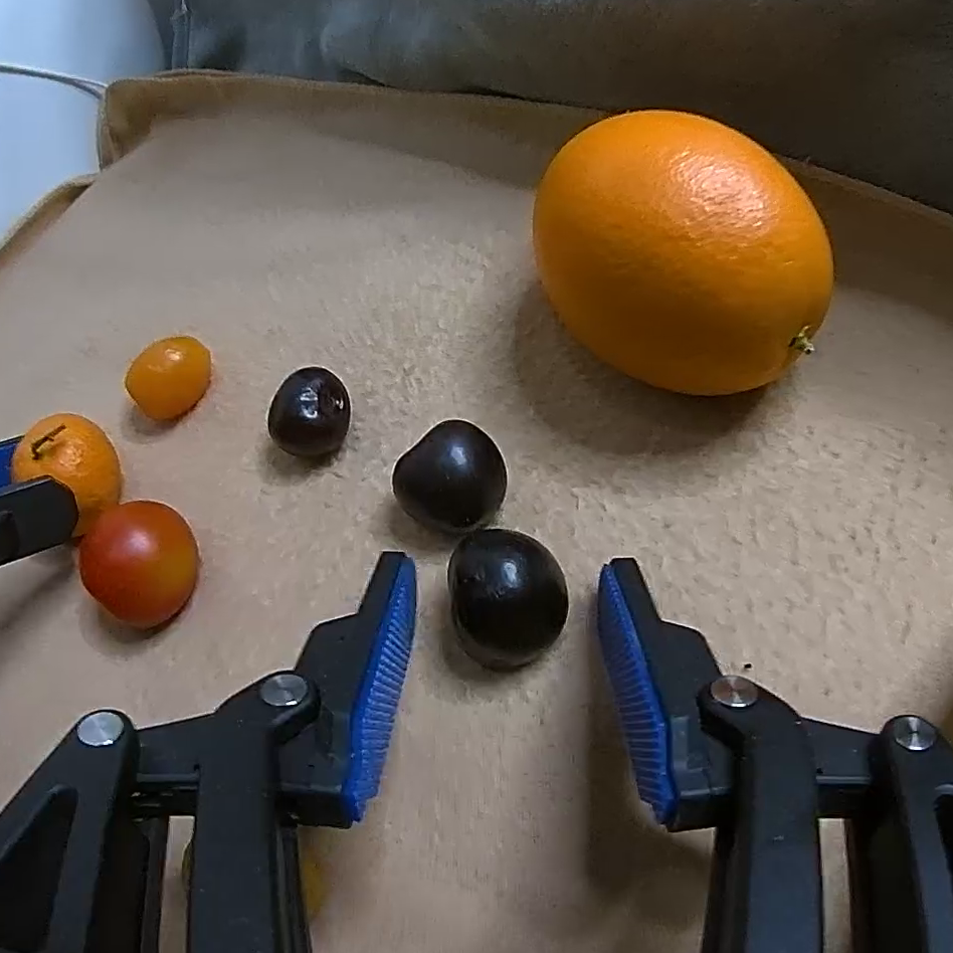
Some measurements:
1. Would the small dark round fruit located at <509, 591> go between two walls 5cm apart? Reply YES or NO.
YES
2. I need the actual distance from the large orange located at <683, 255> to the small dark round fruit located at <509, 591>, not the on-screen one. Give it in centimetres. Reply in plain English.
Measured point to point, the large orange located at <683, 255> and the small dark round fruit located at <509, 591> are 7.2cm apart.
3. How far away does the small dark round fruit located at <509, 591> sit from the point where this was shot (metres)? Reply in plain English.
The small dark round fruit located at <509, 591> lies at roughly 0.111m from the camera.
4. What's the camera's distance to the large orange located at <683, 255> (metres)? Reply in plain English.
From the viewpoint of this photo, the large orange located at <683, 255> is 0.114m away.
